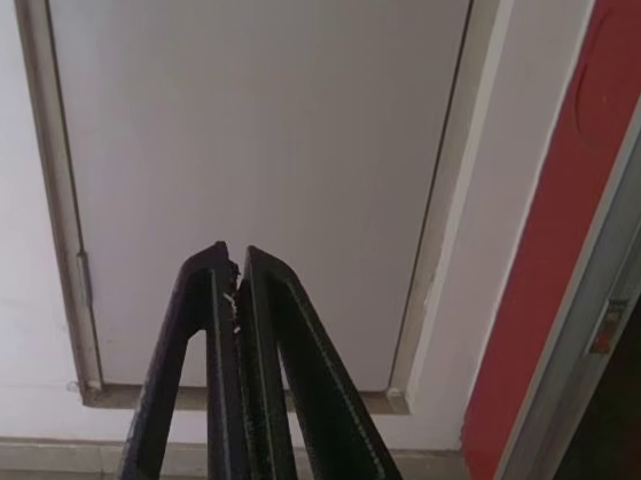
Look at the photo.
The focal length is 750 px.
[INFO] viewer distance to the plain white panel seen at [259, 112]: 100 centimetres
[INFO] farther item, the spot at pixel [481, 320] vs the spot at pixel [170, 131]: the spot at pixel [481, 320]
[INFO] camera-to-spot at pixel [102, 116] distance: 98 centimetres
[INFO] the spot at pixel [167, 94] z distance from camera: 97 centimetres
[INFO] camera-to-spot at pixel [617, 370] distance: 101 centimetres
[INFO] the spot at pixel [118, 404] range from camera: 126 centimetres
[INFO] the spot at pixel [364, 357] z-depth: 127 centimetres
